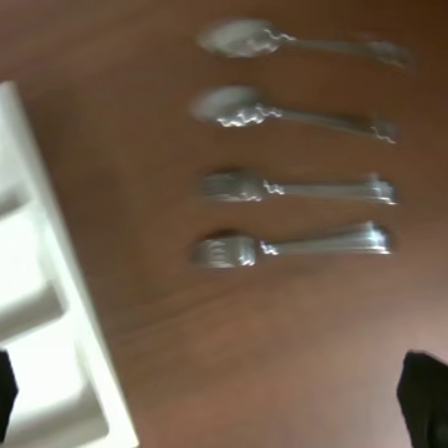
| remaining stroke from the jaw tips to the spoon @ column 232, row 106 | 13.3 inches. |
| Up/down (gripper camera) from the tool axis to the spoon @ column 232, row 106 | Up. |
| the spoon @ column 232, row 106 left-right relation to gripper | Right. |
